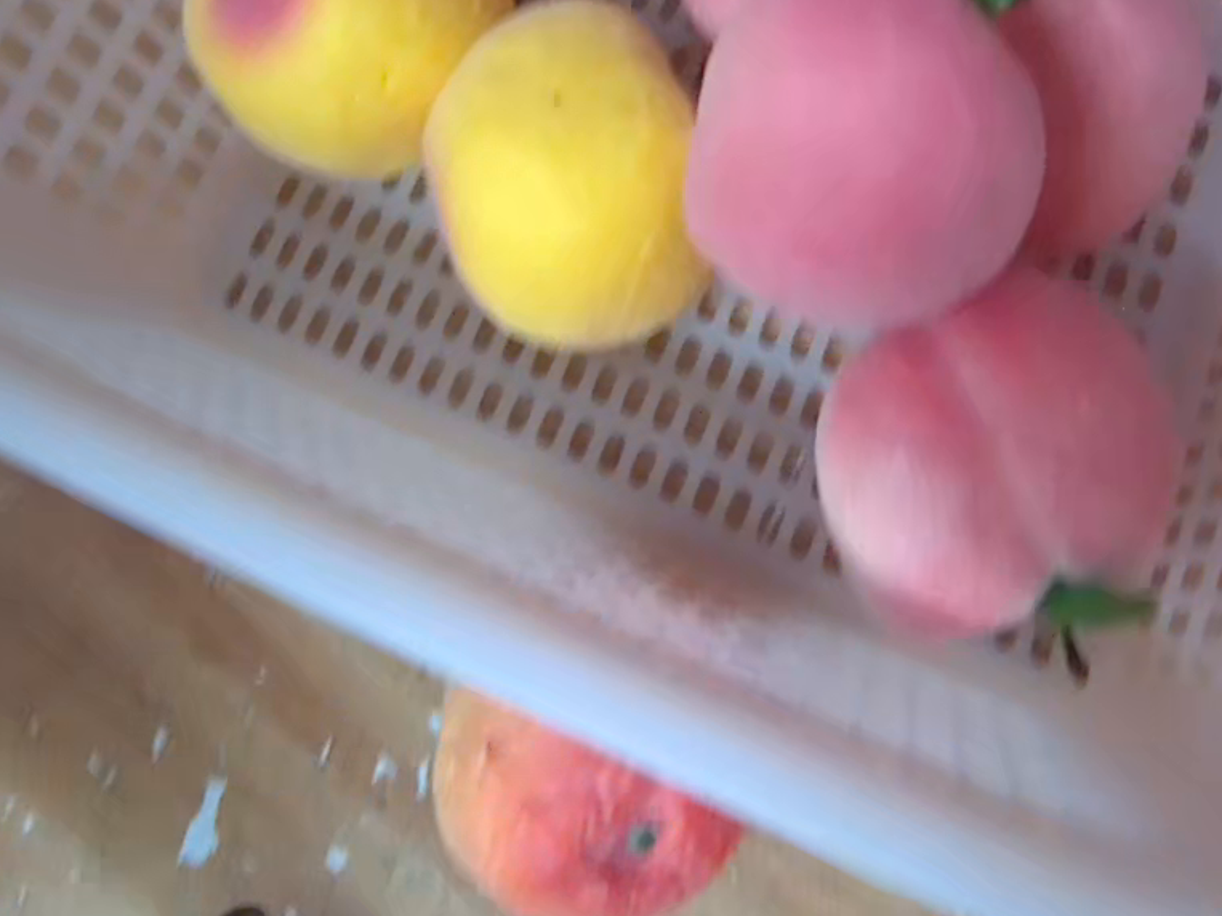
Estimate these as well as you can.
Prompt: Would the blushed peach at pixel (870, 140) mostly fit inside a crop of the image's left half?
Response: no

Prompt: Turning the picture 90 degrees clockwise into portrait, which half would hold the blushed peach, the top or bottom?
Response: bottom

